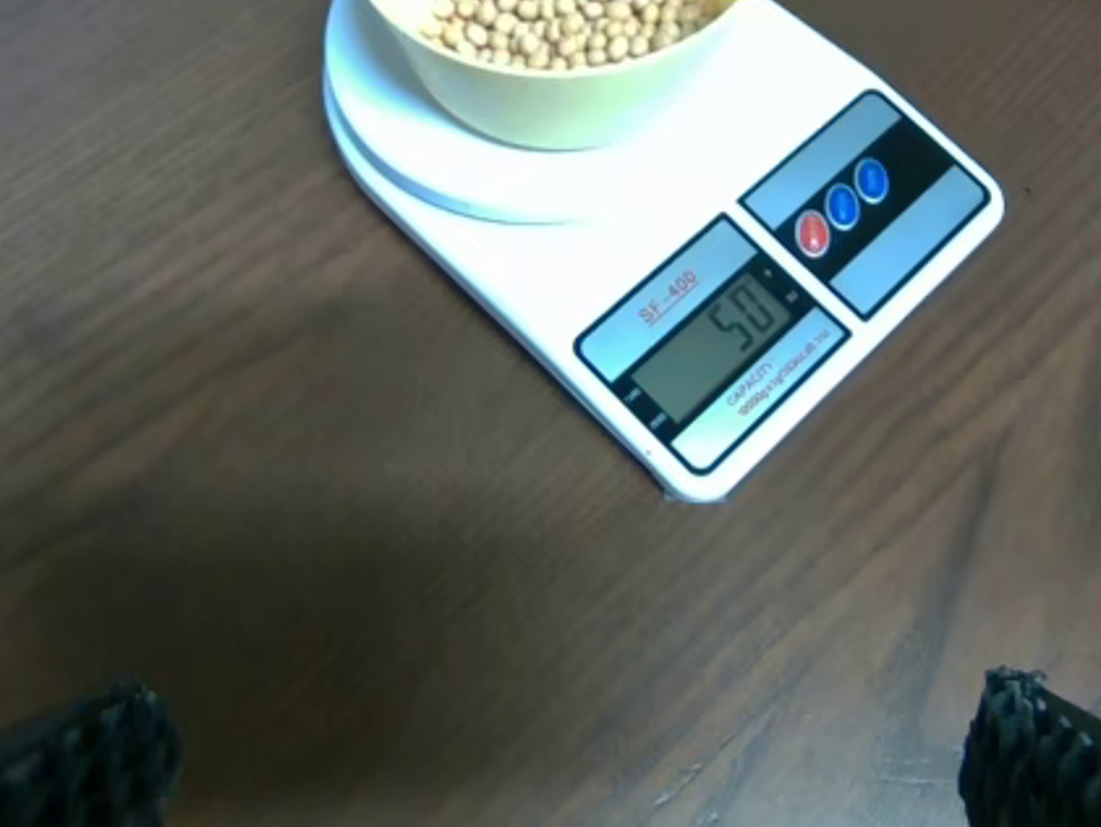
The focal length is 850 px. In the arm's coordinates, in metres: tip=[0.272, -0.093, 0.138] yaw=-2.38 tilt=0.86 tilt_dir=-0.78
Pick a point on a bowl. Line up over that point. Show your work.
Bowl: at (574, 108)
Spot straight below the gripper: (587, 769)
Offset right in the image ≈ -0.002 m
Offset up in the image ≈ 0.160 m
Image right, in the arm's axes = (cos(yaw), sin(yaw)) = (cos(-2.38), sin(-2.38)) = (-0.724, -0.690)
Image up, in the arm's axes = (-sin(yaw), cos(yaw)) = (0.690, -0.724)
Move = offset right · image right + offset up · image up = -0.002 · (-0.724, -0.690) + 0.160 · (0.690, -0.724) = (0.112, -0.114) m
Goal = tip + move = (0.272, -0.093) + (0.112, -0.114) = (0.384, -0.207) m
Length of the move = √(0.112² + (-0.114)²) = 0.160 m
Lined up to begin with (within 0.02 m)? 0.160 ≥ 0.02, so no
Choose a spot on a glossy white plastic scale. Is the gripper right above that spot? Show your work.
Glossy white plastic scale: at (550, 226)
Spot straight below the gripper: (587, 769)
Offset right in the image ≈ -0.011 m
Offset up in the image ≈ 0.154 m
Image right, in the arm's axes = (cos(yaw), sin(yaw)) = (cos(-2.38), sin(-2.38)) = (-0.724, -0.690)
Image up, in the arm's axes = (-sin(yaw), cos(yaw)) = (0.690, -0.724)
Move = offset right · image right + offset up · image up = -0.011 · (-0.724, -0.690) + 0.154 · (0.690, -0.724) = (0.114, -0.104) m
Goal = tip + move = (0.272, -0.093) + (0.114, -0.104) = (0.386, -0.197) m
Length of the move = √(0.114² + (-0.104)²) = 0.154 m
Lined up (within 0.02 m)? 0.154 ≥ 0.02, so no
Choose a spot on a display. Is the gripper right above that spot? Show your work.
Display: at (717, 341)
Spot straight below the gripper: (587, 769)
Offset right in the image ≈ 0.039 m
Offset up in the image ≈ 0.118 m
Image right, in the arm's axes = (cos(yaw), sin(yaw)) = (cos(-2.38), sin(-2.38)) = (-0.724, -0.690)
Image up, in the arm's axes = (-sin(yaw), cos(yaw)) = (0.690, -0.724)
Move = offset right · image right + offset up · image up = 0.039 · (-0.724, -0.690) + 0.118 · (0.690, -0.724) = (0.053, -0.112) m
Goal = tip + move = (0.272, -0.093) + (0.053, -0.112) = (0.325, -0.205) m
Length of the move = √(0.053² + (-0.112)²) = 0.124 m
Lined up (within 0.02 m)? 0.124 ≥ 0.02, so no
